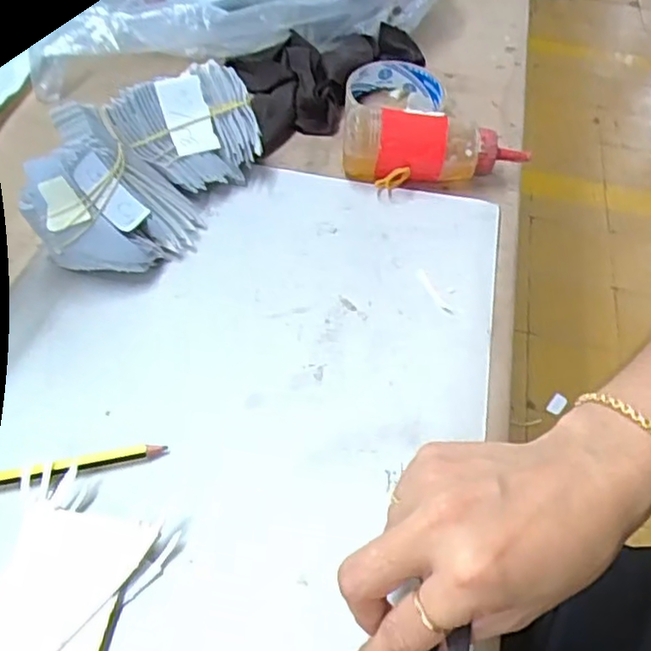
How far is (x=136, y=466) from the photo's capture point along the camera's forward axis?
0.337 m

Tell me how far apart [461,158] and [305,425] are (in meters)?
0.240

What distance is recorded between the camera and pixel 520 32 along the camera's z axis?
2.273ft

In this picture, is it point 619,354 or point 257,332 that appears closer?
point 257,332

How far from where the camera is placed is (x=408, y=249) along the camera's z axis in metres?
0.461

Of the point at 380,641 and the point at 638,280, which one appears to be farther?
the point at 638,280

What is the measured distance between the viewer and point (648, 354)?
1.025 feet

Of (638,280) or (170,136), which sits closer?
(170,136)

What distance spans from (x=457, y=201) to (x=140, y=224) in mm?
229

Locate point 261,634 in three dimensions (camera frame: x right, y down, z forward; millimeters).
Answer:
(-29, 140, 298)

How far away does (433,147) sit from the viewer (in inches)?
18.81

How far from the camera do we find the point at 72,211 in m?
0.387

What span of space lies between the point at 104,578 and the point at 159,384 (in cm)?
11.4

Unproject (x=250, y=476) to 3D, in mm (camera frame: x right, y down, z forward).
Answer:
(-39, 79, 343)

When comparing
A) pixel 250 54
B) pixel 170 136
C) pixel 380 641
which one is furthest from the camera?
pixel 250 54

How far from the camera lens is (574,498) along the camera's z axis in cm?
26.2

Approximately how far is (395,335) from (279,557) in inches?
6.14

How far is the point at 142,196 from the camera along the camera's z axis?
42.8 cm

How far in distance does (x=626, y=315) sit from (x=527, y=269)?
0.780 ft

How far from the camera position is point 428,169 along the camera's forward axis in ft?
1.598

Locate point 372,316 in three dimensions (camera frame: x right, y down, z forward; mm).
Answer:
(30, -6, 419)

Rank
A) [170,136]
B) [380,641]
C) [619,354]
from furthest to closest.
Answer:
1. [619,354]
2. [170,136]
3. [380,641]

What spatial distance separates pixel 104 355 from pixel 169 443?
74 millimetres
